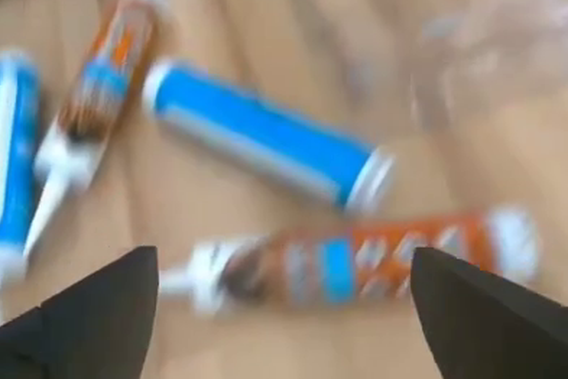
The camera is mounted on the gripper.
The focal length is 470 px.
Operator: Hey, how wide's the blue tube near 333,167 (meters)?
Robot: 0.050 meters
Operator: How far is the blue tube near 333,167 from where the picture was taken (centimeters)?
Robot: 33.8 centimeters
